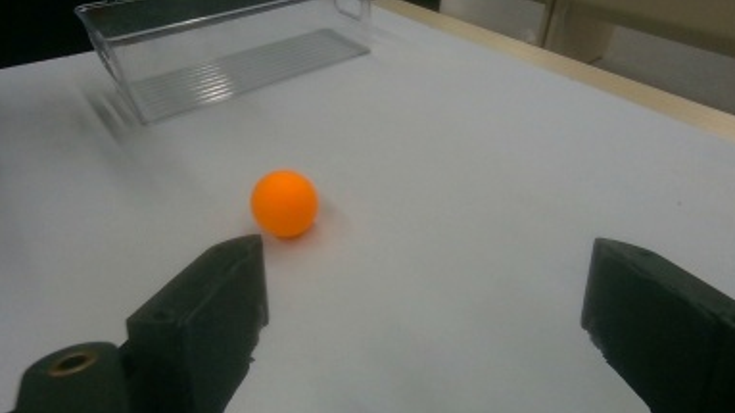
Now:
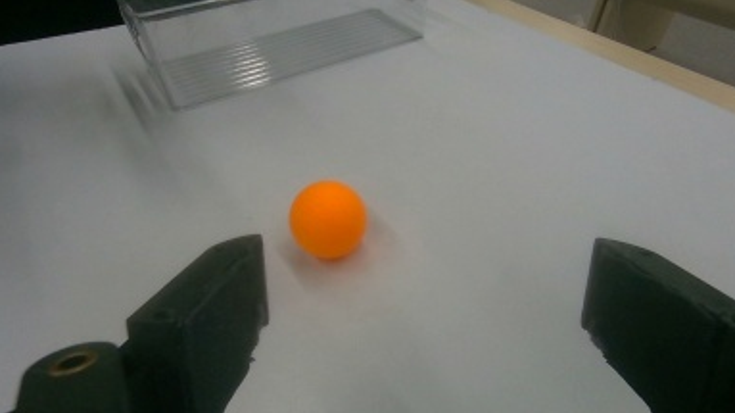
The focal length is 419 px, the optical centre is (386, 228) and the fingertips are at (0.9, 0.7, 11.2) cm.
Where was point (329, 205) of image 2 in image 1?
[285, 191]
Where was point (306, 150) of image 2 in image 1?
[267, 152]
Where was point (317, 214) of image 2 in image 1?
[275, 199]
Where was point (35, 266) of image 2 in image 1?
[28, 263]
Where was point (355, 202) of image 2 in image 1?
[309, 188]
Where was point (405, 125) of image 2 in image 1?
[357, 128]
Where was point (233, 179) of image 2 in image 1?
[202, 179]
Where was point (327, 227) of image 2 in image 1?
[285, 209]
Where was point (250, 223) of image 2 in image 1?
[222, 215]
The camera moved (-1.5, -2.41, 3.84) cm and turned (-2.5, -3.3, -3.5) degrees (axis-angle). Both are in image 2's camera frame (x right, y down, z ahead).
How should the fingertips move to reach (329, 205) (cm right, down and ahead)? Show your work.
Same point in image 1: (285, 191)
Lens distortion: small
With the camera's turn undone = (285, 191) rotated by (2.5, 3.3, 3.5) degrees = (313, 168)
Disparity in y = 168 - 205 = -37 px
Pixels from centre = 168 - 228 = -60 px
Depth = (focal length × move down - pixels from centre × move ahead) / disparity = (419 × (-2.41) - (-60) × 3.84) / (-37) = (-1009.79 - (-230.4)) / (-37) = -779.39 / (-37) = 21.1 cm
Right of the camera = (x - centre x) × depth / focal length = (329 - 386) × 21.1 / 419 = -2.9 cm
Down from the camera = (y - centre y) × depth / focal length = (205 - 228) × 21.1 / 419 = -1.2 cm
From the fingertips = (right, down, depth) - fingertips = (-2.9, -1.2, 21.1) - (0.9, 0.7, 11.2) = (-3.8, -1.9, 9.9) cm
Between the fingers? no
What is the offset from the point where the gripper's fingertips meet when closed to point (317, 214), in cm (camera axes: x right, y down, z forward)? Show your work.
Same point in image 1: (275, 199)
Lens distortion: small
With the camera's turn undone = (275, 199) rotated by (2.5, 3.3, 3.5) degrees = (303, 175)
Disparity in y = 175 - 214 = -39 px
Pixels from centre = 175 - 228 = -53 px
Depth = (focal length × move down - pixels from centre × move ahead) / disparity = (419 × (-2.41) - (-53) × 3.84) / (-39) = (-1009.79 - (-203.52)) / (-39) = -806.27 / (-39) = 20.7 cm
Right of the camera = (x - centre x) × depth / focal length = (317 - 386) × 20.7 / 419 = -3.4 cm
Down from the camera = (y - centre y) × depth / focal length = (214 - 228) × 20.7 / 419 = -0.7 cm
From the fingertips = (right, down, depth) - fingertips = (-3.4, -0.7, 20.7) - (0.9, 0.7, 11.2) = (-4.3, -1.4, 9.5) cm
Between the fingers? no
